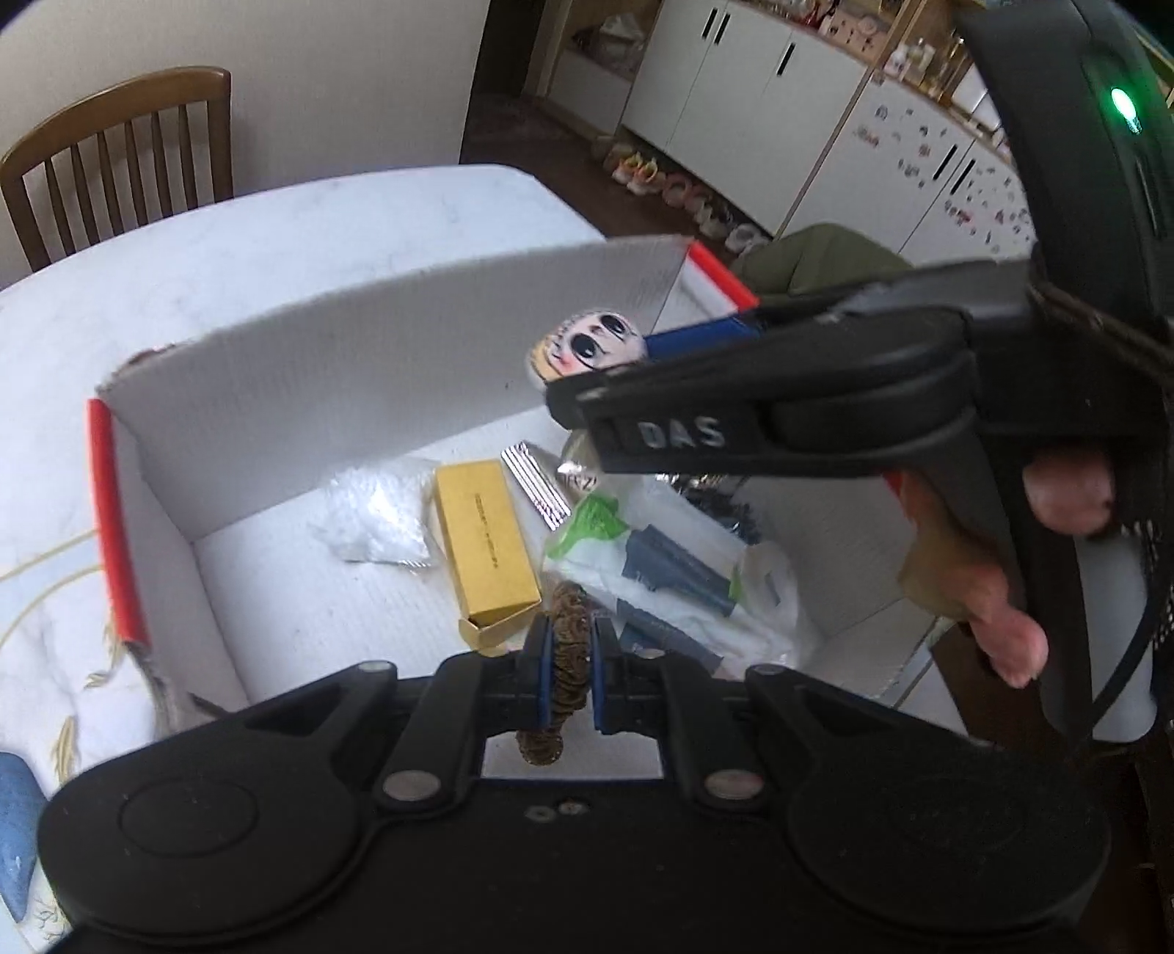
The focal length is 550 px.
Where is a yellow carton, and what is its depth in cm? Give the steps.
Location: (485, 540)
Edges: (468, 462), (506, 640)
Size in pixels = √((506 − 468)² + (640 − 462)²) = 182 px
Real size ≈ 7.9 cm
Depth = focal length × real size / size in pixels = 550 × 7.9 / 182 = 23.9 cm
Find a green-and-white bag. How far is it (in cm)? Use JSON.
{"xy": [661, 566], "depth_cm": 19.8}
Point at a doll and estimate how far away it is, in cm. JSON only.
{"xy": [591, 346], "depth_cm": 19.5}
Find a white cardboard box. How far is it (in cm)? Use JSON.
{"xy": [353, 368], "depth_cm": 20.5}
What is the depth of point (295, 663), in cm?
20.4
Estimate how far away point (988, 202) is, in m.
1.066
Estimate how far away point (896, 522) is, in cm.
21.5
